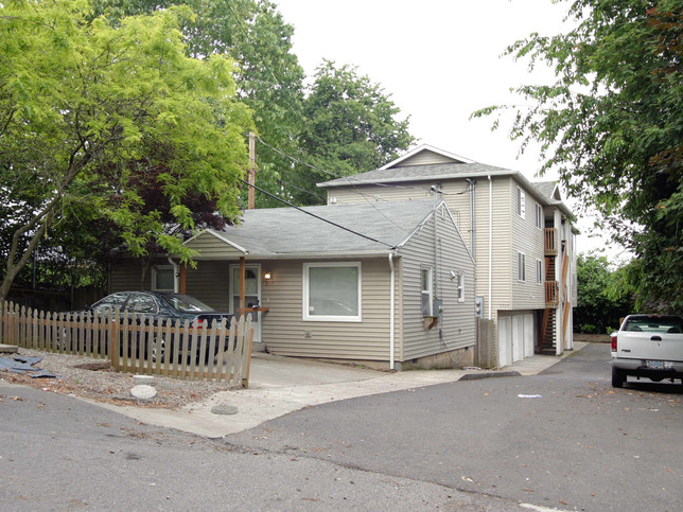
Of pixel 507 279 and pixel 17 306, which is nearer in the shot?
pixel 17 306

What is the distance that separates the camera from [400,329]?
54.3 ft

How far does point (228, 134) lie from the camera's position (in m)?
15.1

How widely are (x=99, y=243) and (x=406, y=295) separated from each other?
28.3 ft

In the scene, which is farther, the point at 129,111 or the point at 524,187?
the point at 524,187

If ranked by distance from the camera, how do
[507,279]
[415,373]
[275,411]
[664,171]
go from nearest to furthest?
1. [275,411]
2. [664,171]
3. [415,373]
4. [507,279]

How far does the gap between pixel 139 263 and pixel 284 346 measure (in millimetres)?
5261

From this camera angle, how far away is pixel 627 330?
1441 centimetres

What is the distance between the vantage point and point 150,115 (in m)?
14.0

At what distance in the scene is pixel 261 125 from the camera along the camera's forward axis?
3373cm

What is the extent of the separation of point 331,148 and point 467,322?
2444cm

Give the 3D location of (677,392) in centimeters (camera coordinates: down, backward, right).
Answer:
(317, -1466, 778)

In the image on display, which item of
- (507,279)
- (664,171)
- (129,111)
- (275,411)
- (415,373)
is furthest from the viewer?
(507,279)

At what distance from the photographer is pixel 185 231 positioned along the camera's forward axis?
17.3m

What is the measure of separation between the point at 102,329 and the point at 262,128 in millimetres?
23382

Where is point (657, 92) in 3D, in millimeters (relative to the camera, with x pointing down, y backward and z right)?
(-3431, -13293, 6629)

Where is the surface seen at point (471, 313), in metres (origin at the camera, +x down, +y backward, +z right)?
(2.15, -23.82, 4.89)

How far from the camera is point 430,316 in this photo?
60.6 feet

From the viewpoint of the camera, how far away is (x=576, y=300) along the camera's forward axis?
42.8 metres

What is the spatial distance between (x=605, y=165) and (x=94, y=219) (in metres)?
12.9

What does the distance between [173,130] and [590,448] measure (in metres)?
10.9

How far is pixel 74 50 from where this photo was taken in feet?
42.3
